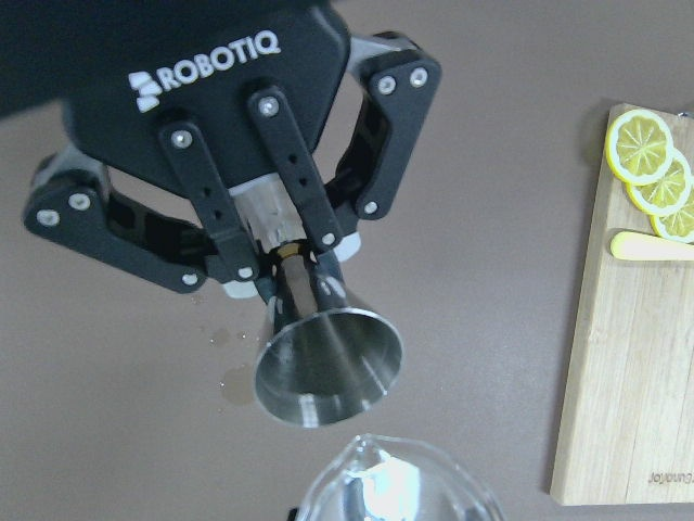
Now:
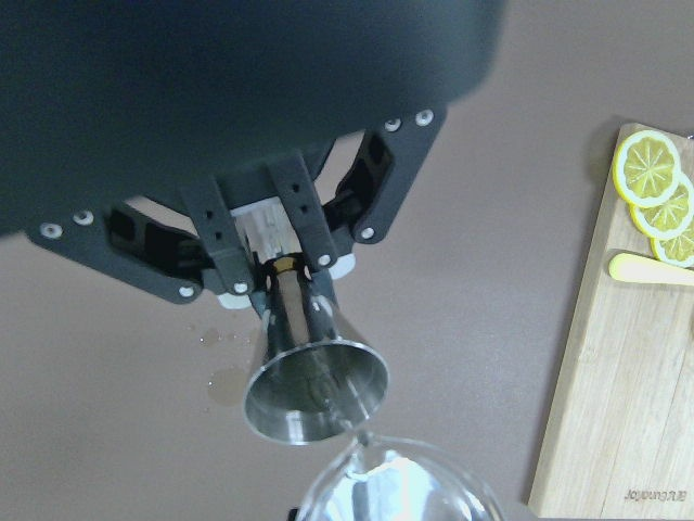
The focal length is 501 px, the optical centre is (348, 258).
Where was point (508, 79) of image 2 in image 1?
[494, 69]
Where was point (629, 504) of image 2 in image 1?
[653, 487]
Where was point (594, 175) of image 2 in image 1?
[588, 157]
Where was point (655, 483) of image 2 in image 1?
[678, 465]
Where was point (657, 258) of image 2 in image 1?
[658, 235]
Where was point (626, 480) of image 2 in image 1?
[648, 462]
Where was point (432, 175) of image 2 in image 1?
[427, 166]
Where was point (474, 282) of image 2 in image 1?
[477, 270]
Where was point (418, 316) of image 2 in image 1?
[423, 306]
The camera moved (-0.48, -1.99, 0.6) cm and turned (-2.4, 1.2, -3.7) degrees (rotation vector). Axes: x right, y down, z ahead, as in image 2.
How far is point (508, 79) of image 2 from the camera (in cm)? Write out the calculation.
In image 1: (494, 69)
Lens distortion: small
Without the rotation = (494, 69) rotated by (2.4, -1.2, 3.7) degrees = (498, 56)
Disparity in y = 56 - 79 = -23 px
Pixels from centre = 56 - 258 = -202 px
Depth = (focal length × move down - pixels from centre × move ahead) / disparity = (501 × (-1.99) - (-202) × 0.6) / (-23) = (-996.99 - (-121.2)) / (-23) = -875.79 / (-23) = 38.1 cm
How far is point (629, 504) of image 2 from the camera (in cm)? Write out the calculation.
In image 1: (653, 487)
Lens distortion: small
Without the rotation = (653, 487) rotated by (2.4, -1.2, 3.7) degrees = (619, 478)
Disparity in y = 478 - 504 = -26 px
Pixels from centre = 478 - 258 = 220 px
Depth = (focal length × move down - pixels from centre × move ahead) / disparity = (501 × (-1.99) - 220 × 0.6) / (-26) = (-996.99 - 132) / (-26) = -1128.99 / (-26) = 43.4 cm
